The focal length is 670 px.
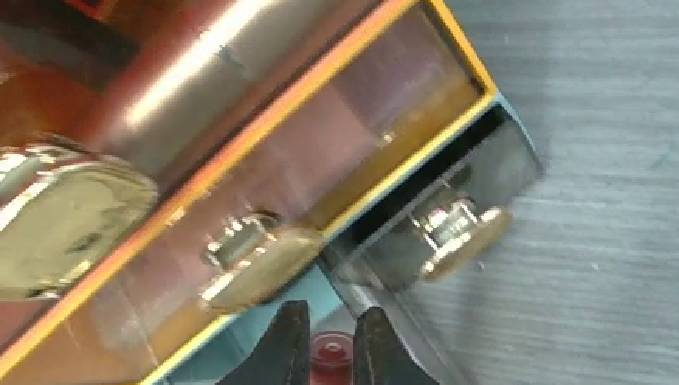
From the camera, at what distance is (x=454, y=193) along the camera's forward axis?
0.765 feet

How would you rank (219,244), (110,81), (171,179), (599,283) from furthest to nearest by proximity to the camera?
(599,283) → (219,244) → (171,179) → (110,81)

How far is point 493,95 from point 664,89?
0.312ft

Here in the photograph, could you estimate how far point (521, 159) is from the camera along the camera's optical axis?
238mm

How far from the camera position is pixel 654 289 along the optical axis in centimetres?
24.5

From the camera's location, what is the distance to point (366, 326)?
0.126 m

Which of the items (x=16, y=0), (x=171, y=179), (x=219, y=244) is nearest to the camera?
(x=16, y=0)

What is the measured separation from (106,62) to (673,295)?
8.35 inches

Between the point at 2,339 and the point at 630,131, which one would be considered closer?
the point at 2,339

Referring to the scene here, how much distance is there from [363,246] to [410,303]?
0.064 metres

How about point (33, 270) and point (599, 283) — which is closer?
point (33, 270)

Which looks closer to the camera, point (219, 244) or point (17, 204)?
point (17, 204)

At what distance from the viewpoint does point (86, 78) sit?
12.2 centimetres

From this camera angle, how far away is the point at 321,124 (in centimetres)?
18.2

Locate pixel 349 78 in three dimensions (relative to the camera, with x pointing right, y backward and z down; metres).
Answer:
(0.003, -0.175, -0.029)

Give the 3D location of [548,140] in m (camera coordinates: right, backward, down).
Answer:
(0.085, -0.273, -0.021)

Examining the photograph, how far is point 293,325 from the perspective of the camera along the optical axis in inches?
4.94

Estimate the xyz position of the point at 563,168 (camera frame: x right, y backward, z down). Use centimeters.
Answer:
(9.0, -26.8, -0.9)

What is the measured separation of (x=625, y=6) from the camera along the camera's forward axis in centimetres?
27.1

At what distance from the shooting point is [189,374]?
0.967 ft

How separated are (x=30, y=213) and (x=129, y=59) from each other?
0.107 feet

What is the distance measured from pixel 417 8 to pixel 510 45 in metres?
0.147
